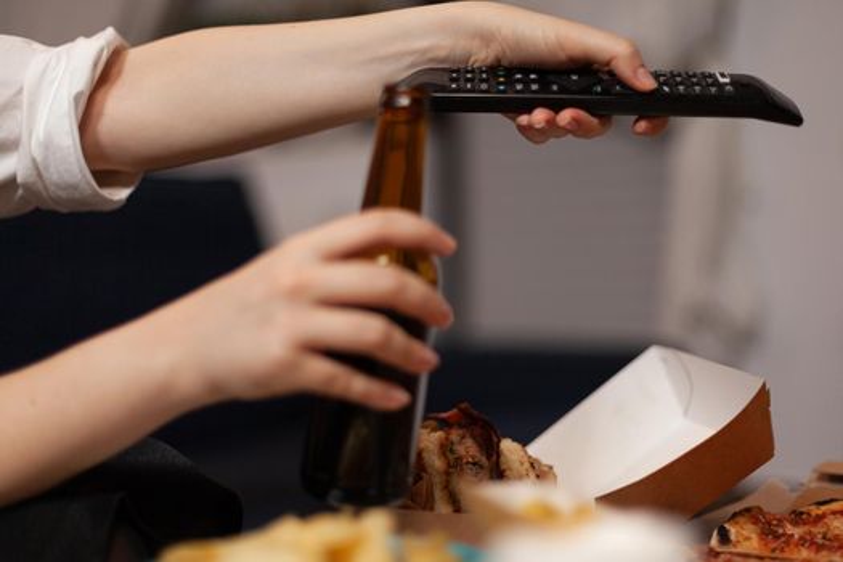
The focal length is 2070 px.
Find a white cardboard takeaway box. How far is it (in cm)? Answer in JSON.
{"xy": [651, 440], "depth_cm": 128.6}
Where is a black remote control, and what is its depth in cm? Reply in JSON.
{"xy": [602, 92], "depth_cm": 123.7}
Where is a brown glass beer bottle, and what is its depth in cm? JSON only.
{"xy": [360, 431], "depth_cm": 97.2}
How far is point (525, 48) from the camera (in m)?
1.339
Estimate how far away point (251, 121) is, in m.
1.381
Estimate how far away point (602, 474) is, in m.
1.275
